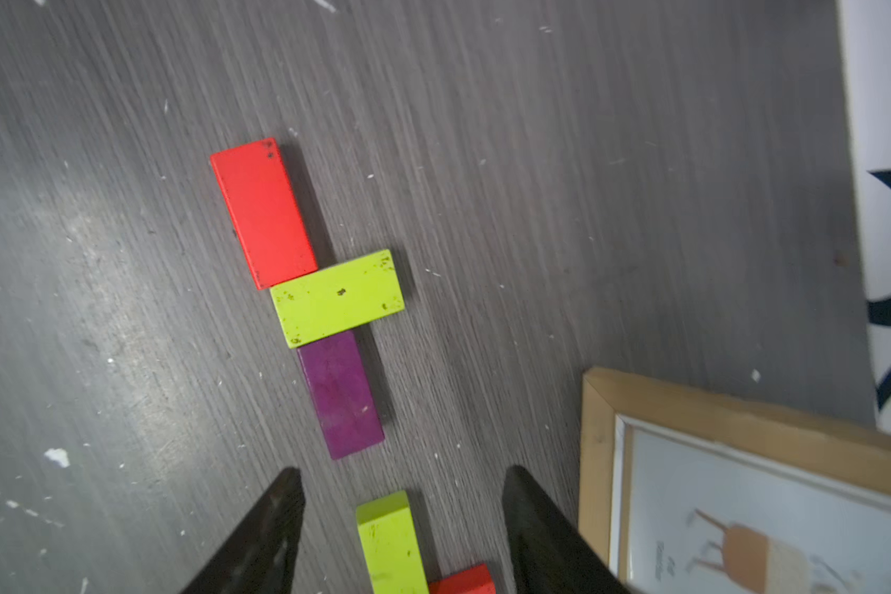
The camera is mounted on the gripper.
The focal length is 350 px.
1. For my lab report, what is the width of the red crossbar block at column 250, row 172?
Approx. 2.9 centimetres.
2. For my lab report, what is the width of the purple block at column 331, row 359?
Approx. 2.8 centimetres.
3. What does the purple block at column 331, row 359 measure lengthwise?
Approx. 5.7 centimetres.
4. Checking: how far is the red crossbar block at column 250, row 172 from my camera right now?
Approx. 16.2 centimetres.
